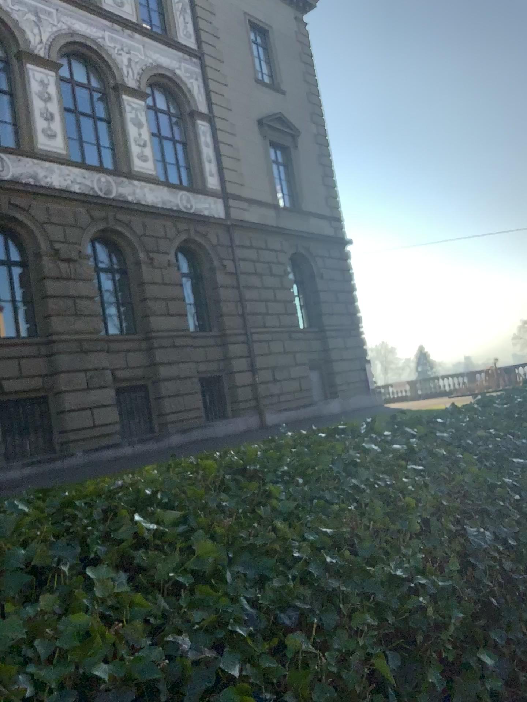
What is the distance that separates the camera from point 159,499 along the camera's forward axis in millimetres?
1503

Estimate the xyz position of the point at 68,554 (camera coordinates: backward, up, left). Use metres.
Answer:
(-1.16, -0.42, 0.38)

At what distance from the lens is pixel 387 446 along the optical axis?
223cm

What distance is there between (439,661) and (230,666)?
2.22ft

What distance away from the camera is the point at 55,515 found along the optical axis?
4.26ft

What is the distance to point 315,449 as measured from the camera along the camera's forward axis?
2076 mm

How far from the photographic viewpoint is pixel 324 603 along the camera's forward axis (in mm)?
1227

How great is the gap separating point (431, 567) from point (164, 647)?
33.7 inches

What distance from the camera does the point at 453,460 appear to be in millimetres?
2262

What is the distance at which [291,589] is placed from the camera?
122 cm

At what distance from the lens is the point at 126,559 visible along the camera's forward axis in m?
1.20

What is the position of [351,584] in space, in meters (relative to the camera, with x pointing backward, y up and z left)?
(-1.32, -0.54, -0.20)

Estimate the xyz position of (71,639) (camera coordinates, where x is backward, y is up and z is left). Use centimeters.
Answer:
(-92, -46, 30)

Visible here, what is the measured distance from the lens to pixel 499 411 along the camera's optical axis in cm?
313

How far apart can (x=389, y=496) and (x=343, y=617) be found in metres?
0.65

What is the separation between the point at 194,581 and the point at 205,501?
270 millimetres
